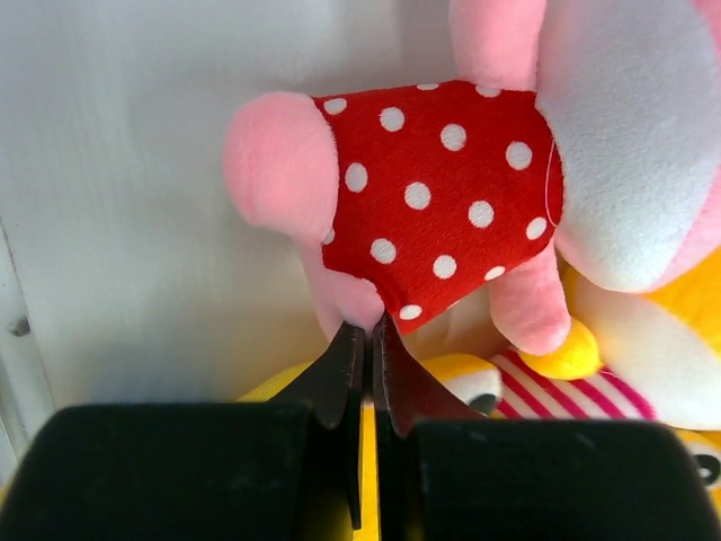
Can you tell how far the pink toy at pixel (434, 192) is from the camera? Use a full sentence.
The pink toy at pixel (434, 192) has a depth from the camera of 13.3 cm.
Tell me how far into the scene point (460, 197) sits, measured from the camera. Use a full sentence.
The z-distance from the camera to point (460, 197) is 13.3 cm.
Let me know the depth of point (677, 296). Use a full sentence.
The range from the camera to point (677, 296) is 17.1 cm.
depth of point (540, 496)
Use a full sentence.
In this image, the depth of point (540, 496) is roughly 3.0 cm.
What's the depth of point (270, 113) in this frame? Use a full sentence.
The image puts point (270, 113) at a depth of 12.8 cm.
Can you tell how far point (368, 158) is from the camera? Use a full sentence.
Seen from the camera, point (368, 158) lies at a depth of 13.3 cm.
